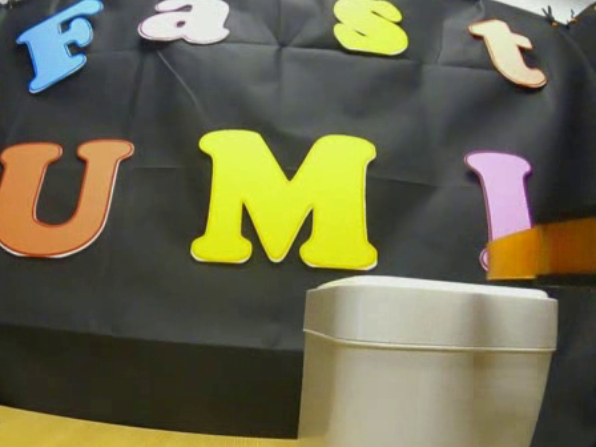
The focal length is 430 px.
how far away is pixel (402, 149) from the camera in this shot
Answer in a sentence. Relative to the camera, pixel (402, 149) sits at a depth of 865 mm.
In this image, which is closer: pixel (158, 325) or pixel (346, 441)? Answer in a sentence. Between pixel (158, 325) and pixel (346, 441), the one that comes first in depth is pixel (346, 441).
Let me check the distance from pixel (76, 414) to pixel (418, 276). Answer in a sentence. Pixel (76, 414) and pixel (418, 276) sit about 672 mm from each other.
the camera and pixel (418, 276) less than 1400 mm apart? Yes
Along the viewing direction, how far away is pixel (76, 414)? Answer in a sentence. The range from the camera to pixel (76, 414) is 567 mm.
